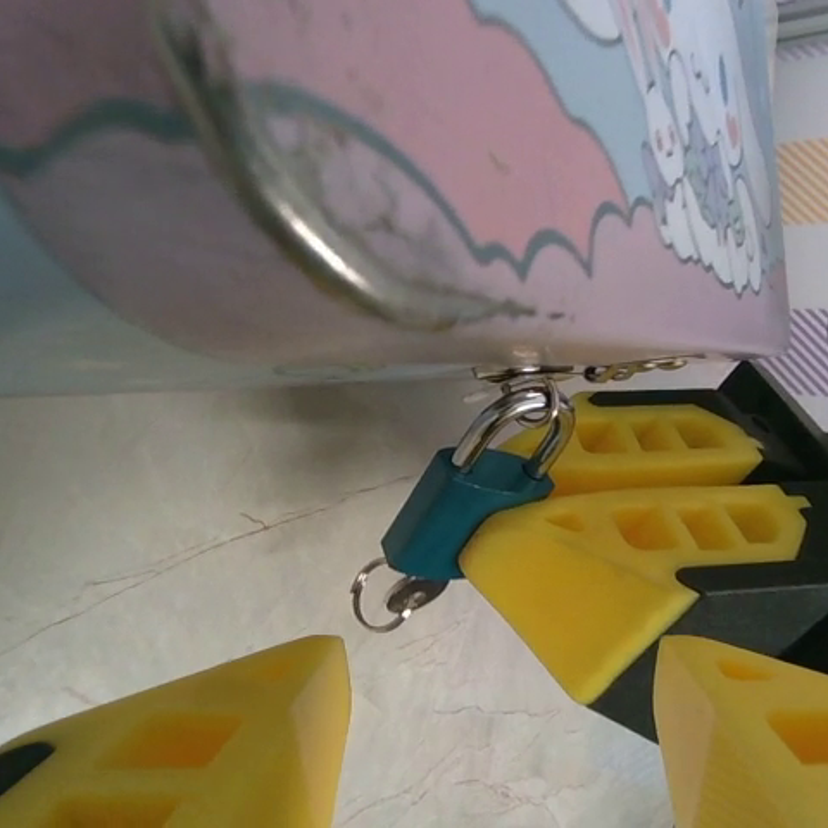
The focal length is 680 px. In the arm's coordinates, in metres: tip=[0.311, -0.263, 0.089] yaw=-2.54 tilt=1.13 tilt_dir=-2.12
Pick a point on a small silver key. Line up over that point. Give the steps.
Small silver key: at (407, 597)
Going straight down, the gripper lands at: (166, 595)
Gap right in the image: about 0.031 m
Gap up in the image: about -0.006 m
Image right, in the arm's axes = (cos(yaw), sin(yaw)) = (cos(-2.54), sin(-2.54)) = (-0.824, -0.566)
Image up, in the arm's axes = (-sin(yaw), cos(yaw)) = (0.566, -0.824)
Move = gap right * image right + gap up * image up = 0.031 * (-0.824, -0.566) + (-0.006) * (0.566, -0.824) = (-0.029, -0.013) m
New position = tip + move = (0.311, -0.263) + (-0.029, -0.013) = (0.282, -0.276) m
Distance to move = sqrt((-0.029)^2 + (-0.013)^2) = 0.032 m
Lined up before the move (within 0.02 m)? 0.032 >= 0.02, so no
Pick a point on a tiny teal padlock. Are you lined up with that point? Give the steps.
Tiny teal padlock: at (459, 520)
Going straight down, the gripper lands at: (166, 595)
Gap right in the image: about 0.020 m
Gap up in the image: about 0.015 m
Image right, in the arm's axes = (cos(yaw), sin(yaw)) = (cos(-2.54), sin(-2.54)) = (-0.824, -0.566)
Image up, in the arm's axes = (-sin(yaw), cos(yaw)) = (0.566, -0.824)
Move = gap right * image right + gap up * image up = 0.020 * (-0.824, -0.566) + 0.015 * (0.566, -0.824) = (-0.008, -0.024) m
New position = tip + move = (0.311, -0.263) + (-0.008, -0.024) = (0.303, -0.287) m
Distance to move = sqrt((-0.008)^2 + (-0.024)^2) = 0.025 m
Lined up (within 0.02 m)? 0.025 >= 0.02, so no
